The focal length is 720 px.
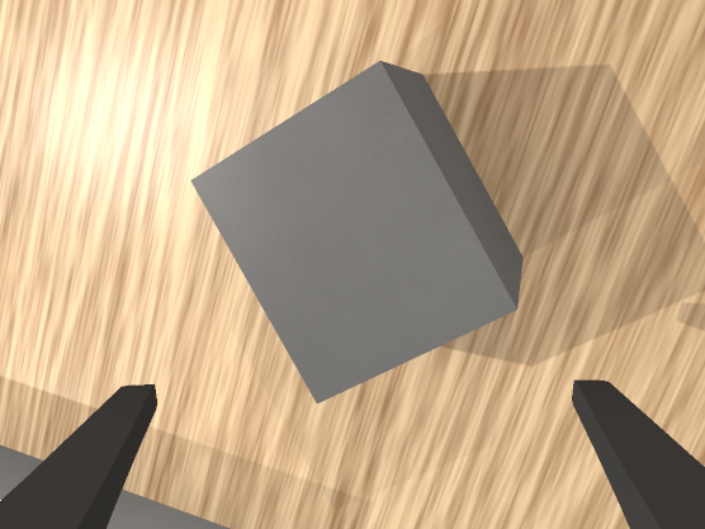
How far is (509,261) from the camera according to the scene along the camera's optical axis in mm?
204

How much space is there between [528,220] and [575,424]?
0.236ft

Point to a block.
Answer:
(364, 230)

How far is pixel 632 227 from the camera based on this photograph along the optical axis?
0.230 metres

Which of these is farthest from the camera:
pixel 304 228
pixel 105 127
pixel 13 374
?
pixel 13 374

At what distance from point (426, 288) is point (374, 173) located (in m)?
0.032

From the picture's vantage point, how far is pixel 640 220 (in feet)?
0.751

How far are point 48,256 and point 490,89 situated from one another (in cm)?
18.2

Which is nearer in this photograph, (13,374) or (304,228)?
(304,228)

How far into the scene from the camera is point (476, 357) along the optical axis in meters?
0.251

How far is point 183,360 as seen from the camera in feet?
0.920

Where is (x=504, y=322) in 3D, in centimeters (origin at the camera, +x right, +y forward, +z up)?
(5.2, 24.6, -2.0)

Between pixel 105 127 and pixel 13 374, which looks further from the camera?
pixel 13 374

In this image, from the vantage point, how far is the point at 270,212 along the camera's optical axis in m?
0.187

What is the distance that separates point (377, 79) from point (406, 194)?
29 mm

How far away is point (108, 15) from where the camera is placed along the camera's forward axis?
25.9 cm

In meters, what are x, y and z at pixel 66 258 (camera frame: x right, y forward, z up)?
(-0.113, 0.284, 0.003)

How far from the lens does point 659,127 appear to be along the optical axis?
22.2 cm
